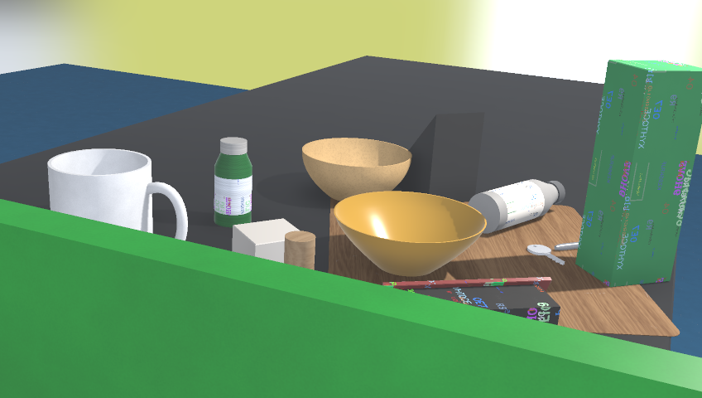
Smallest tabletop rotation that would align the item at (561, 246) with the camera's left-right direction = 23°
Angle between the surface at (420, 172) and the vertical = 0°
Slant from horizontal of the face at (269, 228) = 0°
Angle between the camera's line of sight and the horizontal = 18°
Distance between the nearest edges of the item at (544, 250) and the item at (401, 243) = 8.9 cm
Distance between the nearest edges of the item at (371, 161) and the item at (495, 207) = 9.9 cm
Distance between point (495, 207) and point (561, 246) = 8.6 cm
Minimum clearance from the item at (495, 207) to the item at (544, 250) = 4.2 cm
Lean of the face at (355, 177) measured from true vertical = 17°
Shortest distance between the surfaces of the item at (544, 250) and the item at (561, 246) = 0.6 cm
